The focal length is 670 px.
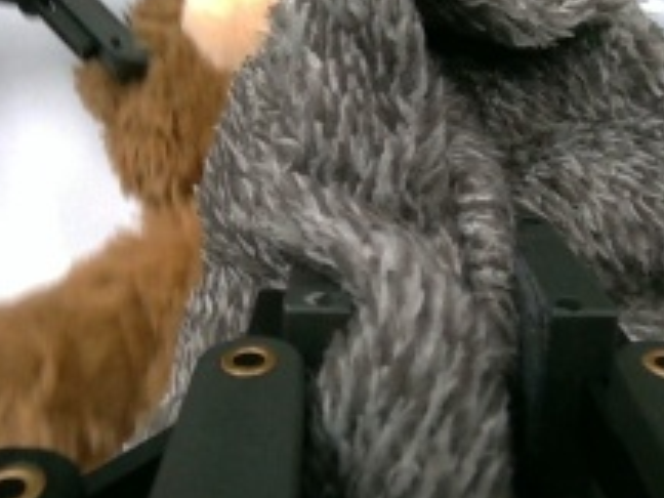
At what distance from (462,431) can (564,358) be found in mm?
14

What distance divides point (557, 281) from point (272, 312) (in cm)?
3.5

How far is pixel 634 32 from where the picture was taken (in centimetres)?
10.9

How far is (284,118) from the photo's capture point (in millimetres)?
89

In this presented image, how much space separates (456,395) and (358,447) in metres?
0.012

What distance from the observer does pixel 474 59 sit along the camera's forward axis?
112 millimetres

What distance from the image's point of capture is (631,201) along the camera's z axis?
0.099 meters

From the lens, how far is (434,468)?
6.9 centimetres

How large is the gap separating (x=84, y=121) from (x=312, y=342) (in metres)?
0.282

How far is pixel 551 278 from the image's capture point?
0.078 meters

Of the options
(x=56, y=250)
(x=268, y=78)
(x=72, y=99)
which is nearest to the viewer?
(x=268, y=78)

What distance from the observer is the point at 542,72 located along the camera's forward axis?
0.369 ft

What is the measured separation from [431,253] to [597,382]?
23 mm

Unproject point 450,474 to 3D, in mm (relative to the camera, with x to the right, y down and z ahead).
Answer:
(12, 23, 69)

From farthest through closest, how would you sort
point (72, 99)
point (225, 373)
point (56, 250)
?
point (72, 99), point (56, 250), point (225, 373)

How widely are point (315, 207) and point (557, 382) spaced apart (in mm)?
35

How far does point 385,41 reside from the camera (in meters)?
0.086

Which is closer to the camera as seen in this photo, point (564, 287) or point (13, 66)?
point (564, 287)

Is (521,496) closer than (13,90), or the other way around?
(521,496)

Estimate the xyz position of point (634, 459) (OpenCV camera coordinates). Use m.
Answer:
(0.028, 0.019, 0.062)

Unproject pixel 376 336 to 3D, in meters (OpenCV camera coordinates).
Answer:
(0.005, 0.009, 0.073)

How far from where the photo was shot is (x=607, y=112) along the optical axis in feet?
0.361

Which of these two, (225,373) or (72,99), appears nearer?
(225,373)
